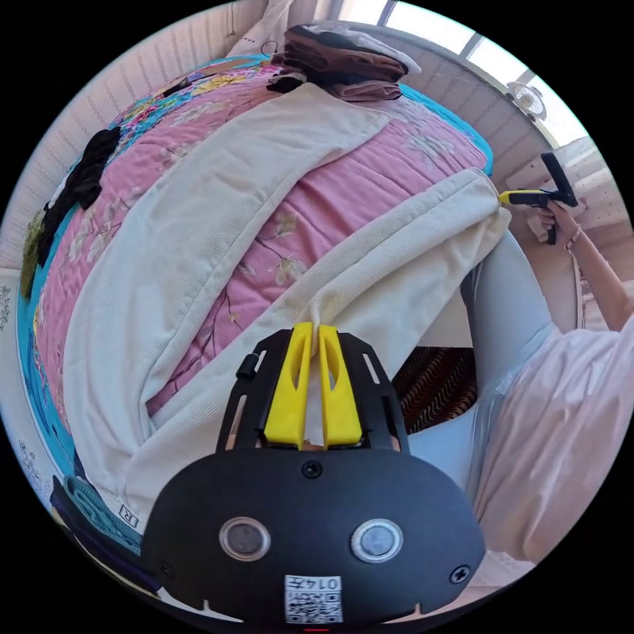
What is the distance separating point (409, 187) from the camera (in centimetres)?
21.6

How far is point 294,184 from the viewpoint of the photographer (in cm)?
18.6

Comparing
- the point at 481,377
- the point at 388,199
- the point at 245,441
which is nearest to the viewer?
the point at 245,441

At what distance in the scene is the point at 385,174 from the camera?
217mm

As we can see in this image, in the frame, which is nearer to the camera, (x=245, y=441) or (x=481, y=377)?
(x=245, y=441)

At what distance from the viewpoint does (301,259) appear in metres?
0.20

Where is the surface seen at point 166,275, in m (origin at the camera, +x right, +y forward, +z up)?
(-0.186, 0.174, 0.059)

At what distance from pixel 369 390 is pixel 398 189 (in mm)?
276

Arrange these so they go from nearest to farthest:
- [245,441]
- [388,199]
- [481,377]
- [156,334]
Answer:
[245,441] < [156,334] < [388,199] < [481,377]

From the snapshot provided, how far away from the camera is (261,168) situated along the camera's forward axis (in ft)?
0.62

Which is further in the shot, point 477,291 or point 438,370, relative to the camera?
point 438,370

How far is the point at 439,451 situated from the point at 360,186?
0.40 meters

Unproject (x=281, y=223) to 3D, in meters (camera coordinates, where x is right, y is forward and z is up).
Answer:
(-0.047, 0.204, 0.122)

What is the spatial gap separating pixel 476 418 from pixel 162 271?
1.629 feet

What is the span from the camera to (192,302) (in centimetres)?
17.2

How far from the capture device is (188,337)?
17.1 cm

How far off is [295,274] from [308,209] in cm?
8.9

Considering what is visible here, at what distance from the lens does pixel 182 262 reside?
175 mm

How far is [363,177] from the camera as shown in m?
0.21

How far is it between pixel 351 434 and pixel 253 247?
21.2cm

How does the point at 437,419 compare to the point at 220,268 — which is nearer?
the point at 220,268

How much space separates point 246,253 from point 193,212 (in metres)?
0.10

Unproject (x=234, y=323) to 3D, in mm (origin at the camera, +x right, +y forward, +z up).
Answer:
(-96, 194, 0)
